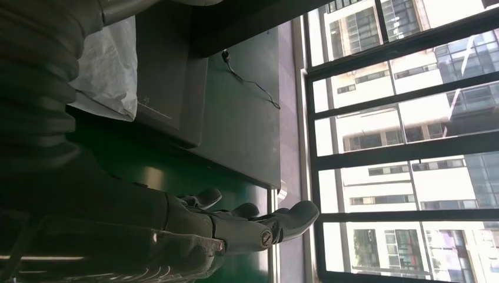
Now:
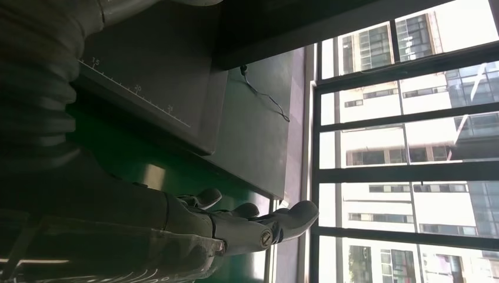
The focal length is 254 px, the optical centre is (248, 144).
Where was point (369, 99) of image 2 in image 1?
[362, 83]
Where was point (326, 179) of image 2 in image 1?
[325, 166]
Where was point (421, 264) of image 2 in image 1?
[425, 241]
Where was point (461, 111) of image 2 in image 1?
[453, 86]
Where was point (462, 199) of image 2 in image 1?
[460, 174]
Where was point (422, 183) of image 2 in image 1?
[420, 161]
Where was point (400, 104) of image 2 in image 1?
[392, 84]
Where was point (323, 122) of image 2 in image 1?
[317, 110]
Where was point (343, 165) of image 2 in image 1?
[341, 151]
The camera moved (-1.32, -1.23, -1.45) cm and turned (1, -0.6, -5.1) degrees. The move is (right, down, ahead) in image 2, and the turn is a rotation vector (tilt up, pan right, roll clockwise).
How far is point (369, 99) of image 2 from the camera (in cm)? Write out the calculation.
In image 1: (362, 83)
Lens distortion: small
Without the rotation = (362, 83) rotated by (-1, 0.6, 5.1) degrees = (370, 98)
Shift in x = 370 - 369 = 1 px, too small to triangulate
Depth by eye ≈ 201.4 cm
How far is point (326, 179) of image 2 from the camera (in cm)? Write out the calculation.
In image 1: (325, 166)
Lens distortion: small
Without the rotation = (325, 166) rotated by (-1, 0.6, 5.1) degrees = (326, 177)
Shift in y = 177 - 179 = -2 px, too small to triangulate
Depth by eye ≈ 193.2 cm
